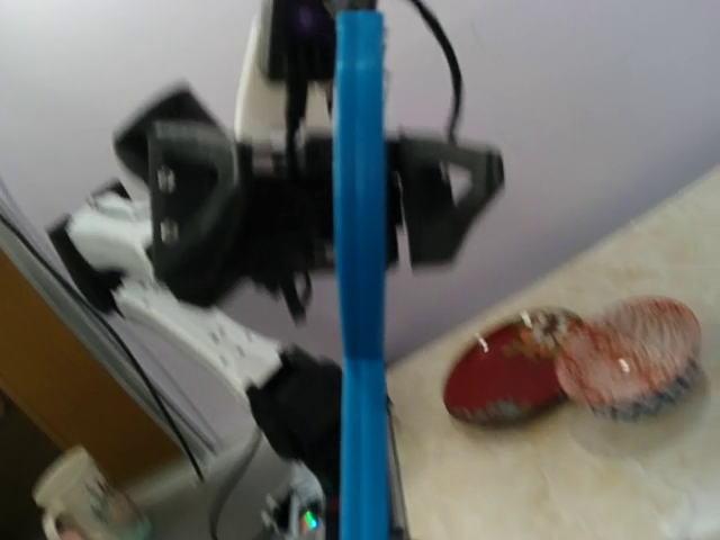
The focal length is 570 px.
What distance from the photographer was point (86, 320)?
71.4cm

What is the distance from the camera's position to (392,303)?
0.745m

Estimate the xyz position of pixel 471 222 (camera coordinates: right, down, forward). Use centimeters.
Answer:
(4.8, -1.9, 23.0)

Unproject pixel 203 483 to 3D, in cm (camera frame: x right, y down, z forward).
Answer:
(-20.8, 29.3, 74.8)

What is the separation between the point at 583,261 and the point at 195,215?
556mm

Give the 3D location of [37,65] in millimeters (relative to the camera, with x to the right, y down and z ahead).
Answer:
(-372, -240, 602)

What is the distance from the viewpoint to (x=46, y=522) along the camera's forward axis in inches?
23.79

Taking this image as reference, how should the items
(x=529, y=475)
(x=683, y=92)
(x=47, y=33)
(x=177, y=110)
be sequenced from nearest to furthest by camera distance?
(x=177, y=110)
(x=529, y=475)
(x=47, y=33)
(x=683, y=92)

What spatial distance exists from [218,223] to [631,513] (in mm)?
346

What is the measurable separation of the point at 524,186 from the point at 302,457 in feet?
1.385

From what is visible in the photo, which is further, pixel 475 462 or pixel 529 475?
pixel 475 462

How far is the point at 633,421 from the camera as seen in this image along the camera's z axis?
423 mm

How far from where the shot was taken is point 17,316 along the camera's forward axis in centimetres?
133.9

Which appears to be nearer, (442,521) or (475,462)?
(442,521)

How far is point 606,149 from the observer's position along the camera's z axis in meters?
0.680

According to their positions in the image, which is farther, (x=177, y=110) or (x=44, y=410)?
(x=44, y=410)

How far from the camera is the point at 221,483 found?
71.8cm

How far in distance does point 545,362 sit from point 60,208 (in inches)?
23.43

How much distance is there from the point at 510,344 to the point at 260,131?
0.408 metres

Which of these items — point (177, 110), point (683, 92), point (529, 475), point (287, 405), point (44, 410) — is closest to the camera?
point (177, 110)

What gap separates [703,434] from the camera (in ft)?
1.218

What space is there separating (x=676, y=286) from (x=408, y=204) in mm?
385

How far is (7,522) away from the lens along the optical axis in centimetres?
274.2
